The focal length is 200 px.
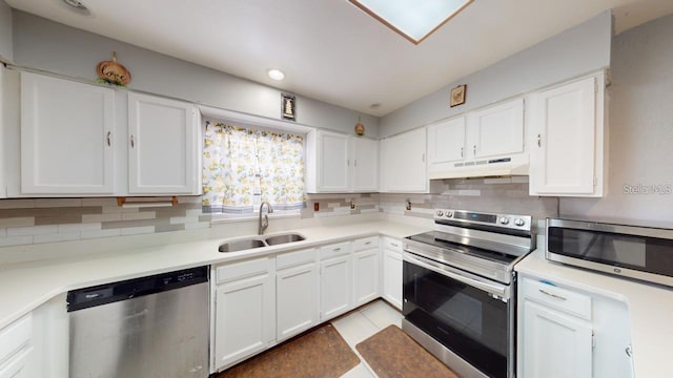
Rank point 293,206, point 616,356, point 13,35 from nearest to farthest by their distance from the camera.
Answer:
1. point 616,356
2. point 13,35
3. point 293,206

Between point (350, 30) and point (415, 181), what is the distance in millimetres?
1677

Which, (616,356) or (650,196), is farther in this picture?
(650,196)

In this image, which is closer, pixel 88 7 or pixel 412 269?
pixel 88 7

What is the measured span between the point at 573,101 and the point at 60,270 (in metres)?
3.48

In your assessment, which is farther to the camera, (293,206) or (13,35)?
(293,206)

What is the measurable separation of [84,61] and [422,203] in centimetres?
329

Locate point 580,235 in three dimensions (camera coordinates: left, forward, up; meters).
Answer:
(-1.55, 1.27, -0.30)

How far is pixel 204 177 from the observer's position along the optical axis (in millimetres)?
1981

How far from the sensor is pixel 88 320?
1136 millimetres

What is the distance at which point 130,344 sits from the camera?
124 cm

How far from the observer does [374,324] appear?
6.81ft

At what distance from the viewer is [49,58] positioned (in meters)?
1.29

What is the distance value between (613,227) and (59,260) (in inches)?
139

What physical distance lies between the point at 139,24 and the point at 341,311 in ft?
9.29

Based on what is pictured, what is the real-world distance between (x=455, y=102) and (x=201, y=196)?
2.67 m

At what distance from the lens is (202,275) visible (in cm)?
142

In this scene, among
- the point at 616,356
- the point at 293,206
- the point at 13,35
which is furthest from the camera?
the point at 293,206

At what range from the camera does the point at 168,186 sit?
1589mm

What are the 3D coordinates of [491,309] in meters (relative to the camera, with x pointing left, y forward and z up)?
(-1.07, 1.39, -0.83)

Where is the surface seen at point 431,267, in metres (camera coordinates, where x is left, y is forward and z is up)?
(-0.83, 1.75, -0.68)

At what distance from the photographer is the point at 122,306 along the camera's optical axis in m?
1.21

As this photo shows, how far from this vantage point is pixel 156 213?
5.67 ft
